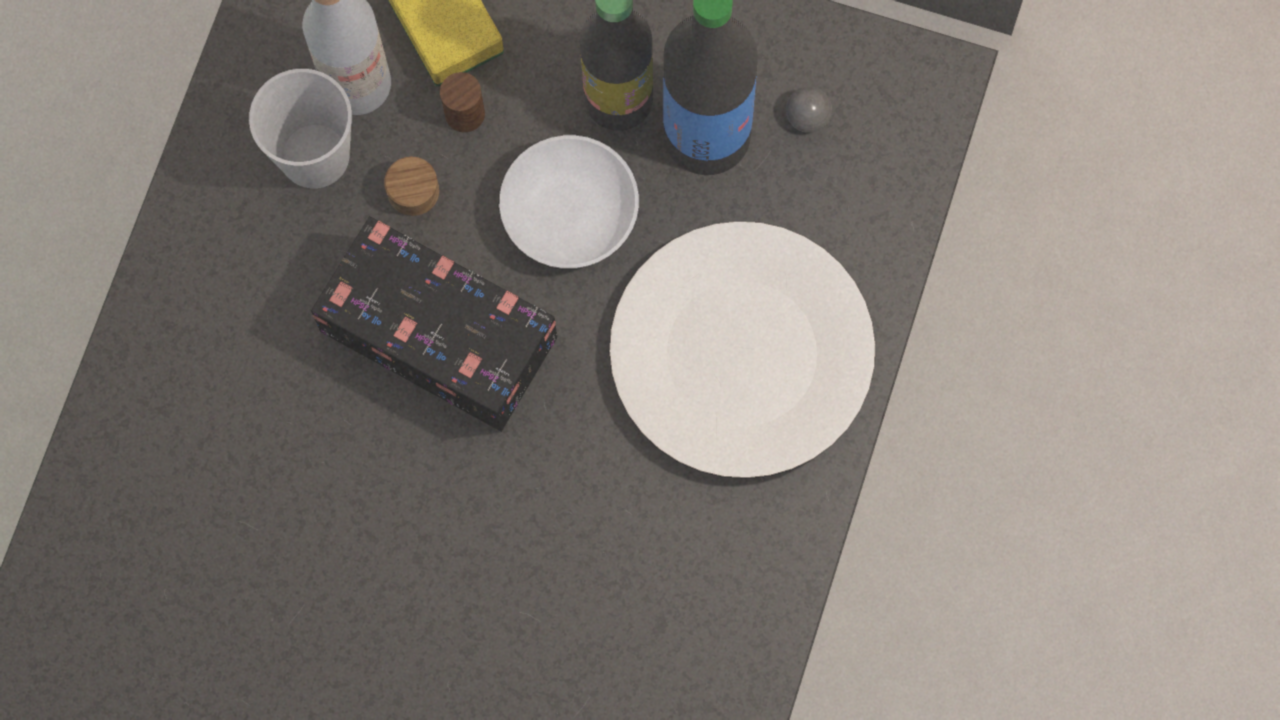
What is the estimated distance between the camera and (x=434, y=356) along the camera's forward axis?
227.9cm

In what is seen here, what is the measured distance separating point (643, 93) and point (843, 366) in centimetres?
28.7

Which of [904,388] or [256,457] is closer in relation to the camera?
[256,457]

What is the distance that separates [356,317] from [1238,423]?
115.4 cm

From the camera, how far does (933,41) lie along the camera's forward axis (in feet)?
7.934

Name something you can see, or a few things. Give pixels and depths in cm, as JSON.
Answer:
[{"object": "bowl", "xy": [569, 201], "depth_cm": 237.9}, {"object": "cylinder", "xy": [462, 102], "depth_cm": 235.0}]

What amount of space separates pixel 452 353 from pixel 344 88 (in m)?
0.253

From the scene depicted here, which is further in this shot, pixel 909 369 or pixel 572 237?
pixel 909 369

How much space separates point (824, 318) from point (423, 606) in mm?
417

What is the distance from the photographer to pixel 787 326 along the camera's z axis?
2.349 m

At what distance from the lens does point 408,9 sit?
2393 mm

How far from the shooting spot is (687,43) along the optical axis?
2.176 m

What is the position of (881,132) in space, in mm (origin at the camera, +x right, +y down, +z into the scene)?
(210, -198, 2397)

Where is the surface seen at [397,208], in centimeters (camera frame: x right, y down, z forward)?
(-20.9, -13.0, 237.3)

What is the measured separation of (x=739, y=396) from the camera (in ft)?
7.655

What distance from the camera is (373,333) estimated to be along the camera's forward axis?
2284mm

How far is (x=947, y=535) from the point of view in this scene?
298.7 cm
